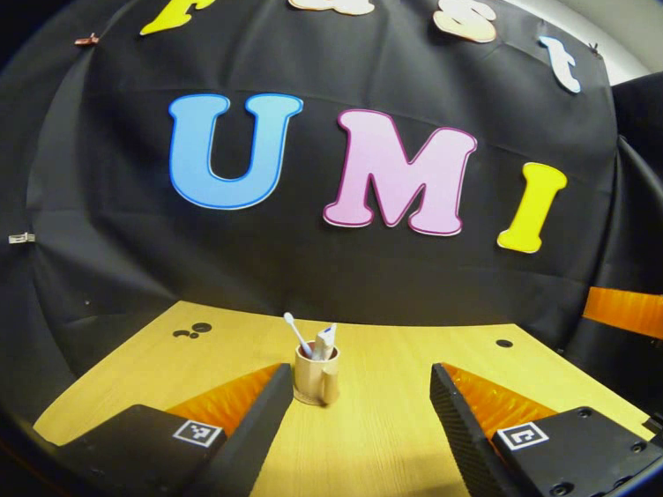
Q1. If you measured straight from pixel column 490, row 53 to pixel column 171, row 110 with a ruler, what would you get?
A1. 34.8 inches

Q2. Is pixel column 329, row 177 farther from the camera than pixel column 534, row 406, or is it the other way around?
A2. pixel column 329, row 177

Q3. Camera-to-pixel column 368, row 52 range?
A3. 21.3 inches

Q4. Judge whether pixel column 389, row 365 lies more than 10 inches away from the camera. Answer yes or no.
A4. yes

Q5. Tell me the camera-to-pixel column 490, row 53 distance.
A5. 20.3 inches

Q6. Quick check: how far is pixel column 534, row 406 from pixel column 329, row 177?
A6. 25.0 inches

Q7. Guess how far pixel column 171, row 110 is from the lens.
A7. 22.0 inches

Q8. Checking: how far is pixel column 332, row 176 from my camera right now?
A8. 25.4 inches

